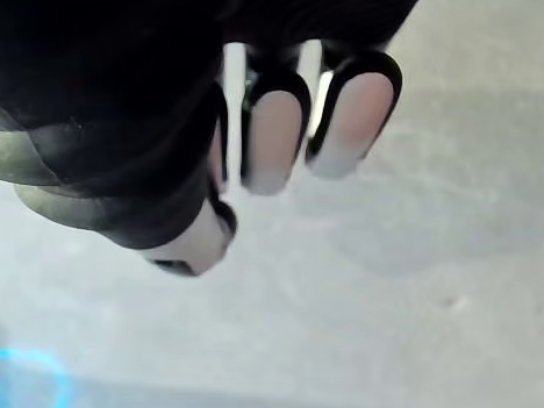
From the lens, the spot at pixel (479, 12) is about 198mm away.
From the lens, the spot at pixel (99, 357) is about 186mm away.
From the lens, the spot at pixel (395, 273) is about 187mm away.
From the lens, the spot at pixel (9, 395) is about 185mm away.
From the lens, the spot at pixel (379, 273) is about 187mm away.
